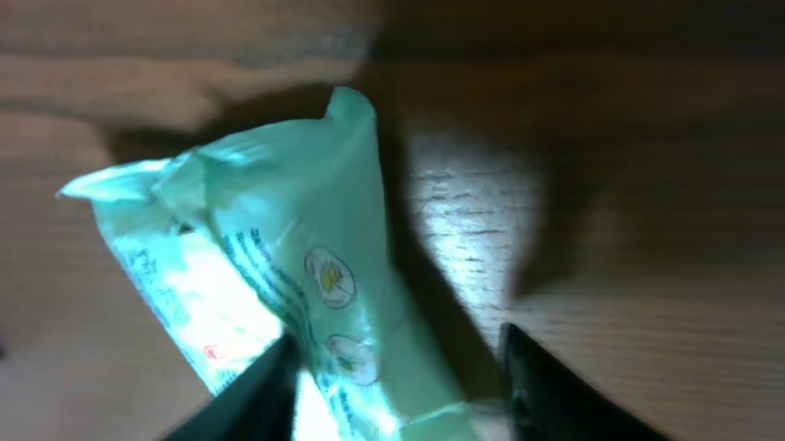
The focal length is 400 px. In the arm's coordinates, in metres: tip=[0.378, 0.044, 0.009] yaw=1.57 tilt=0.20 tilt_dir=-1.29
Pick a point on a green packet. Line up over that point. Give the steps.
Green packet: pixel (274, 189)
Where the gripper would land: (388, 364)
Error right in the image ≈ -0.021 m
Error up in the image ≈ 0.046 m
Image right, in the arm's axes = (cos(yaw), sin(yaw)) = (cos(1.57), sin(1.57)) = (0.001, 1.000)
Image up, in the arm's axes = (-sin(yaw), cos(yaw)) = (-1.000, 0.001)
Move = error right × image right + error up × image up = -0.021 × (0.001, 1.000) + 0.046 × (-1.000, 0.001) = (-0.046, -0.021) m
Target = tip + move = (0.378, 0.044) + (-0.046, -0.021) = (0.332, 0.023) m
Distance to move = √((-0.046)² + (-0.021)²) = 0.051 m
Lined up before moving (within 0.02 m)? 0.051 ≥ 0.02, so no
